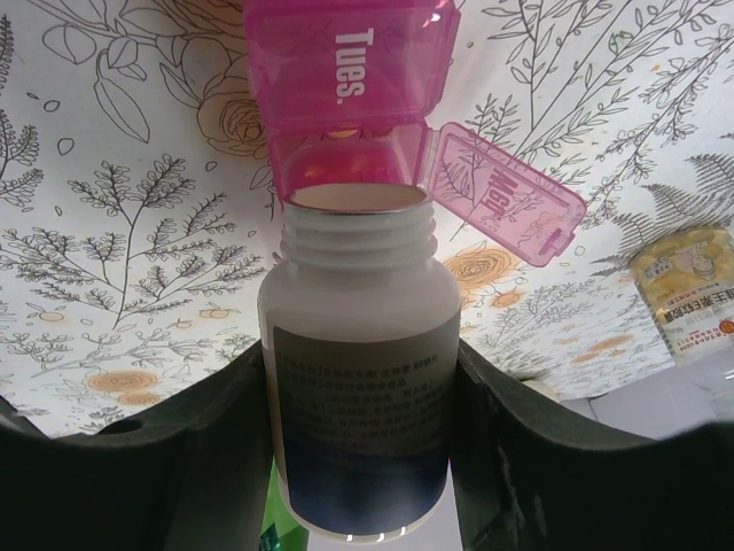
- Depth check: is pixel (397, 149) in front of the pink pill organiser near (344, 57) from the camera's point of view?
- no
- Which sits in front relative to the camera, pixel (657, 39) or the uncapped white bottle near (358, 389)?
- the uncapped white bottle near (358, 389)
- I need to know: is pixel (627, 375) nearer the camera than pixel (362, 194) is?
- no
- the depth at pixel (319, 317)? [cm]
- 9.2 cm
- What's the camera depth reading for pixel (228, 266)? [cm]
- 18.4 cm
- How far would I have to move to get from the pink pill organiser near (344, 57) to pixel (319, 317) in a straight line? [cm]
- 5.0 cm
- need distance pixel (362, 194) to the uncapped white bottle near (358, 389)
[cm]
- 4.3 cm
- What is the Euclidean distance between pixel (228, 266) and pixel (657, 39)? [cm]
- 16.1 cm
